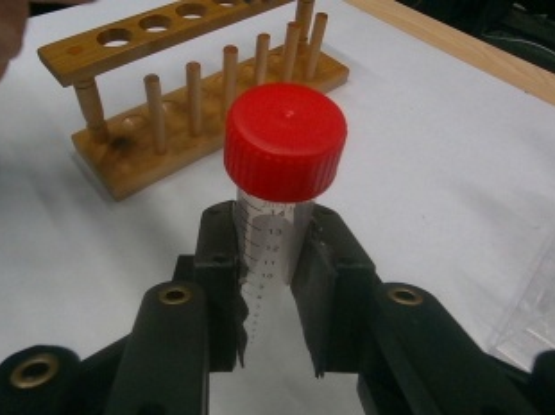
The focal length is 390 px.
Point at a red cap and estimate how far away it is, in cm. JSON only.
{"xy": [287, 140], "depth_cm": 5.2}
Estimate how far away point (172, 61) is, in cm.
38.5
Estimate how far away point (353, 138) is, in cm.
31.7
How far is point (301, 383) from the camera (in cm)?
20.0
